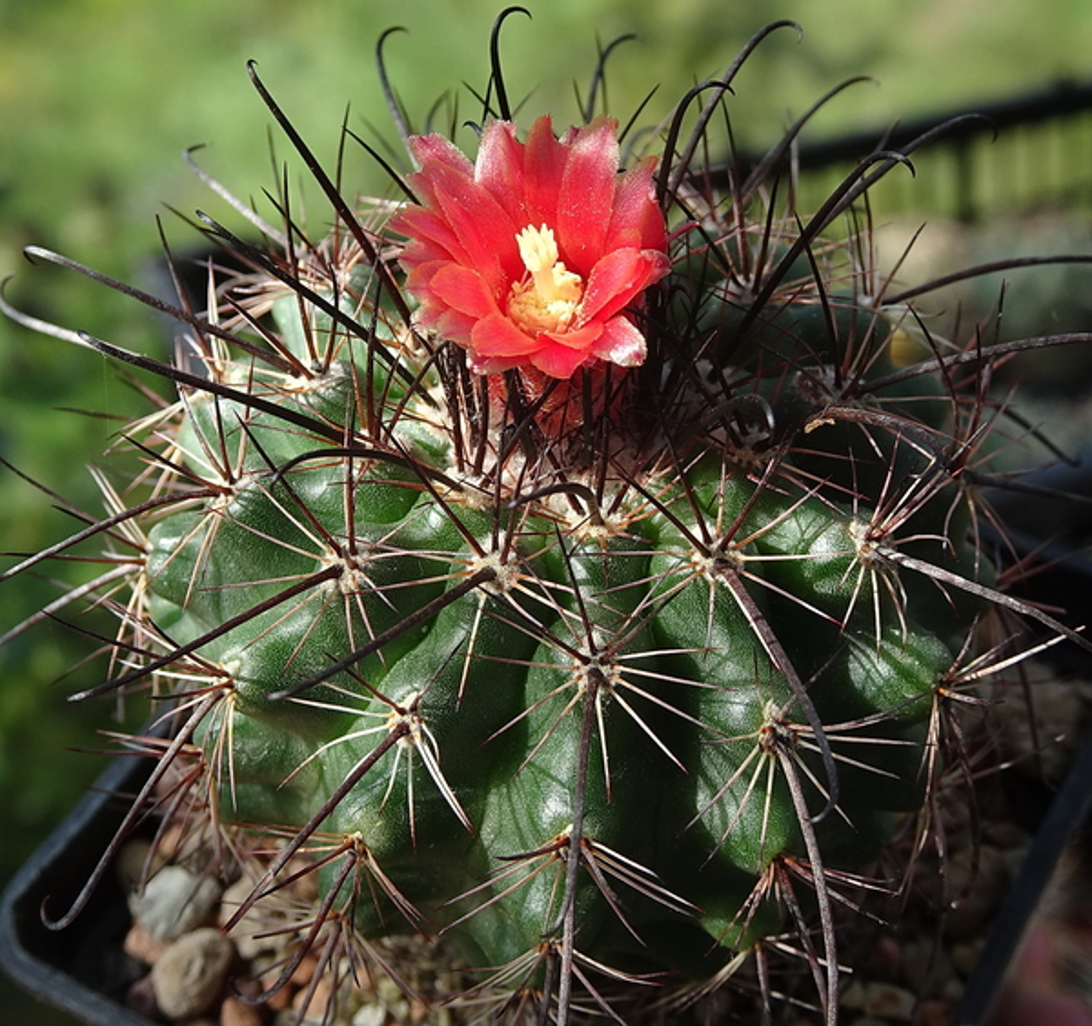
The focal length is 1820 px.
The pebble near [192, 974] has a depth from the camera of 0.193 m.
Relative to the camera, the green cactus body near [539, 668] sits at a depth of 0.157 m.
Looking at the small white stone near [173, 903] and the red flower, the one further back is the small white stone.
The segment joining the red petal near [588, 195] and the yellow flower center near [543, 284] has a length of 0.008 m.
